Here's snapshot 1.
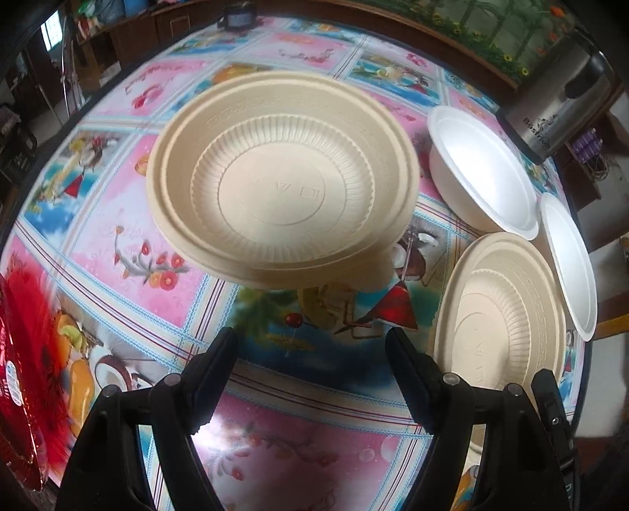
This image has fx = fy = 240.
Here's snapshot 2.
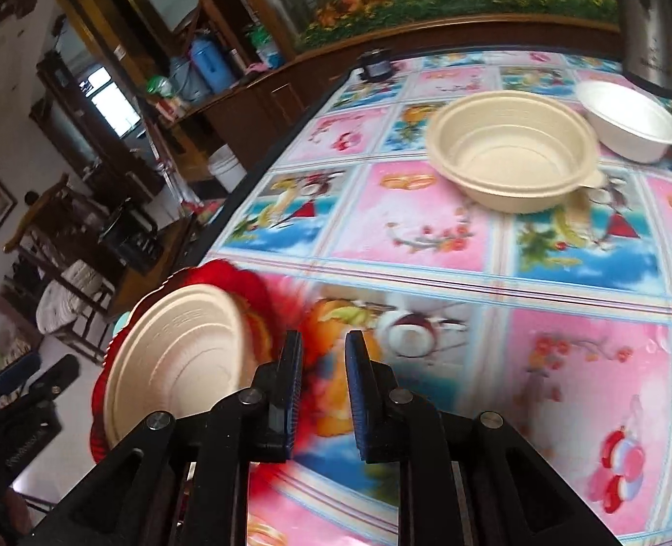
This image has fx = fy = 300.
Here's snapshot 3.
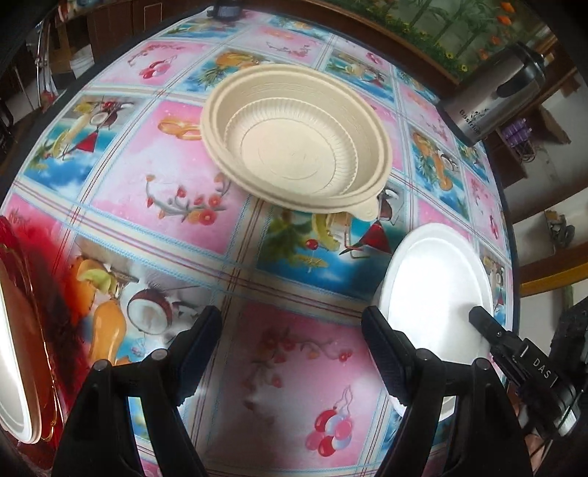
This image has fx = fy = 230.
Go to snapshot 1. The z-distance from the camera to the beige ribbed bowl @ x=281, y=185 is 151 millimeters.
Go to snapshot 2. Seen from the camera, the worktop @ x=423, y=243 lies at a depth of 215 millimeters.
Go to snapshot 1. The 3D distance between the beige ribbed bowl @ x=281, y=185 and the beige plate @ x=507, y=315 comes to 196 millimeters.
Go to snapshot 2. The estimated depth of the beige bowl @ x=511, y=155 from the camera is 226 millimeters.
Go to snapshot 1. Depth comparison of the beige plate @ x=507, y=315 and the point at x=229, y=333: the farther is the beige plate @ x=507, y=315.
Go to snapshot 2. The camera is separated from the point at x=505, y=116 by 220 millimeters.
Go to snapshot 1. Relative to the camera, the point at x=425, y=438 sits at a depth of 116 millimeters.
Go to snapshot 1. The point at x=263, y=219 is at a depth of 143 millimeters.
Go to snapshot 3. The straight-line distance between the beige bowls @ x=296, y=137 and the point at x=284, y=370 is 190 millimeters.
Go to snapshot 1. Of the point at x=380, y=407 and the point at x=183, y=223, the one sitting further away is the point at x=380, y=407.
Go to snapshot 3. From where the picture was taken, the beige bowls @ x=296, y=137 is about 188 millimeters away.
